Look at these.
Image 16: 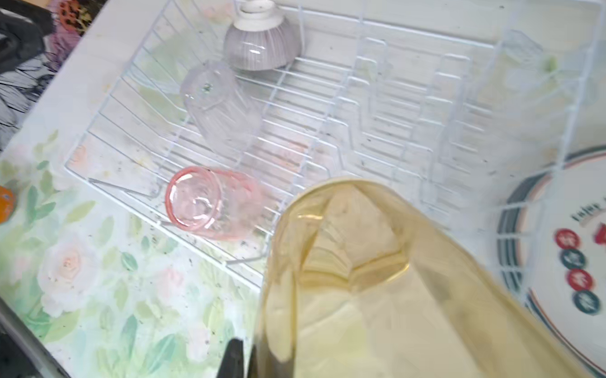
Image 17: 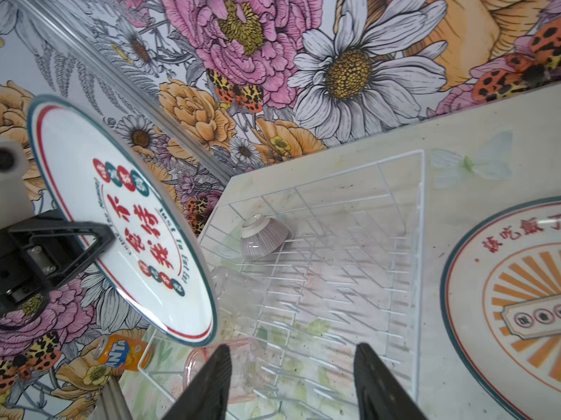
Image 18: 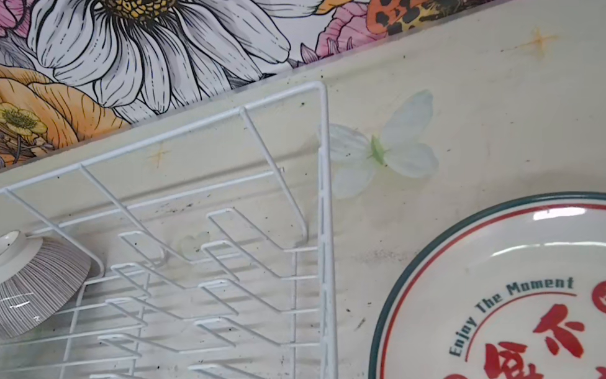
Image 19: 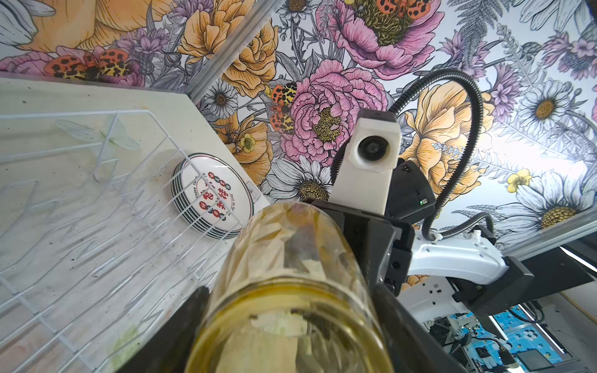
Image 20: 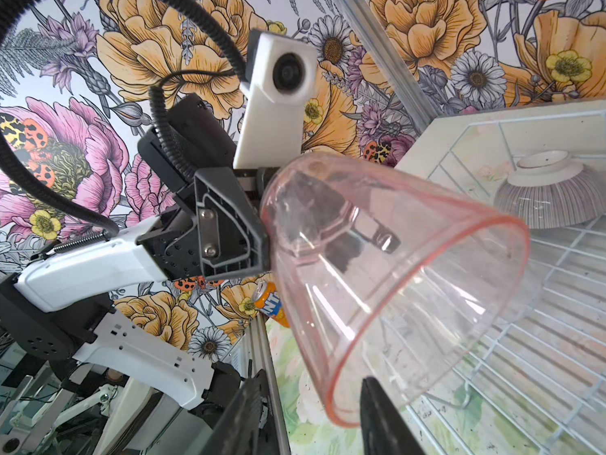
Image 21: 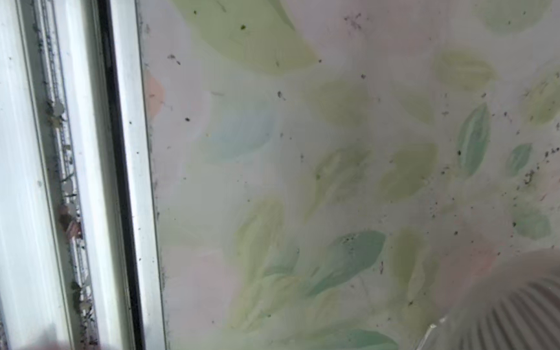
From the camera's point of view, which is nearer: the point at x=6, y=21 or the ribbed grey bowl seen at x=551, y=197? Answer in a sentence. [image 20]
Looking at the point at x=6, y=21 and the ribbed grey bowl seen at x=551, y=197, the camera sits closer to the point at x=6, y=21.
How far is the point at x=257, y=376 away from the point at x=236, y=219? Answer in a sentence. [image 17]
Going straight from the point at x=257, y=376 to the point at x=236, y=219 covers 42.5 centimeters.
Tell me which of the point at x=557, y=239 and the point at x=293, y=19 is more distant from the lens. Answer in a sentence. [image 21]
Seen from the camera, of the point at x=557, y=239 and the point at x=293, y=19 the further one is the point at x=557, y=239.
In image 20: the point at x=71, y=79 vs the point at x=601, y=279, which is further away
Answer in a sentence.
Measured from the camera, the farther of the point at x=71, y=79 and the point at x=601, y=279 is the point at x=71, y=79.
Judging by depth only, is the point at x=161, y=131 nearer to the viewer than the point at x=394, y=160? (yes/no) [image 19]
no
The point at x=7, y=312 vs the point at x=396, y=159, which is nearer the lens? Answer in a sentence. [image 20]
Of the point at x=396, y=159 and the point at x=7, y=312, the one nearer the lens is the point at x=7, y=312.
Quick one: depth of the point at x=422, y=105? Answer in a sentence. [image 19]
The estimated depth of the point at x=422, y=105 from the camera is 62.0 centimeters.
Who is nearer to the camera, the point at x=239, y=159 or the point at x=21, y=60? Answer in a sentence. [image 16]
The nearer to the camera, of the point at x=239, y=159 and the point at x=21, y=60, is the point at x=21, y=60.
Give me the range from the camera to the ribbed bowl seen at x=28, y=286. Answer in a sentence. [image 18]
The ribbed bowl seen at x=28, y=286 appears at a camera distance of 35.9 centimeters.
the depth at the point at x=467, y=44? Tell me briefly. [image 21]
The point at x=467, y=44 is at a depth of 20.3 centimeters.
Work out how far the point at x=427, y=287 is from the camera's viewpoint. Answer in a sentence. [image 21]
From the lens, the point at x=427, y=287 is about 22.9 centimeters away.
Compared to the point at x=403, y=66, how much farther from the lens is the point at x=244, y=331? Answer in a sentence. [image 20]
The depth gap between the point at x=403, y=66 and the farther point at x=244, y=331 is 11.0 centimeters.
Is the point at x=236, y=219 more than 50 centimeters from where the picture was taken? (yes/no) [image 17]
yes
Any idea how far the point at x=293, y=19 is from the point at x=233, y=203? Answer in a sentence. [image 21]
The vector from the point at x=293, y=19 to the point at x=233, y=203 has a length of 7.7 centimeters.
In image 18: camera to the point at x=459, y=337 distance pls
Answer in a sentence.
Along the camera's viewing axis, the point at x=459, y=337 is 24.0 centimeters out.
